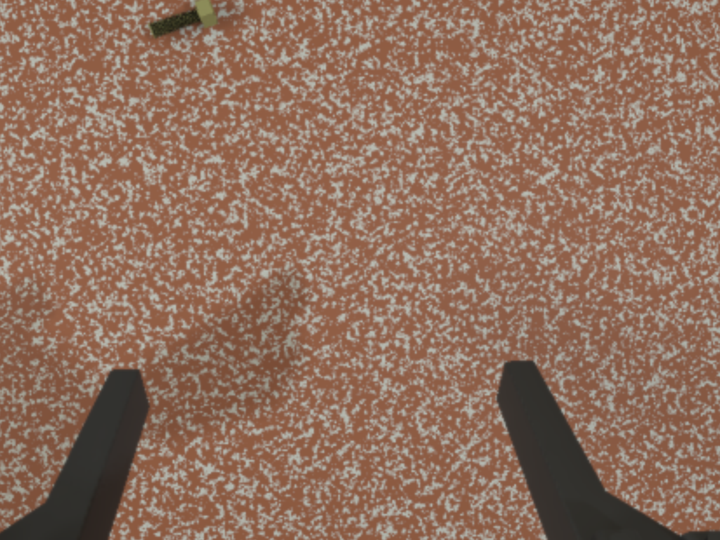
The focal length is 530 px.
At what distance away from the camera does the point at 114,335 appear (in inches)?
7.73

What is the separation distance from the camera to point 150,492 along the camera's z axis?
0.677 feet

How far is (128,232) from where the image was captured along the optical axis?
7.55 inches

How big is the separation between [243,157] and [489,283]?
0.107m

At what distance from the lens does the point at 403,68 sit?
0.197 m

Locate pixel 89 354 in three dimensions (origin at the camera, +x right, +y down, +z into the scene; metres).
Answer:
(-0.101, 0.031, 0.196)

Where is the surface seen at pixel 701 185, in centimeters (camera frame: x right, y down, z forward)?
(13.5, -3.4, 22.0)

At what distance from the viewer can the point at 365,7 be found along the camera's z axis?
19.2cm

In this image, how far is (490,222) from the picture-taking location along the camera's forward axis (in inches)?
8.27

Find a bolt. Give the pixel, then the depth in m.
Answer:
(185, 18), 0.177 m

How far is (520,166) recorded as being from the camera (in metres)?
0.209

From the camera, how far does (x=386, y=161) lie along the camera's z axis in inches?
7.92
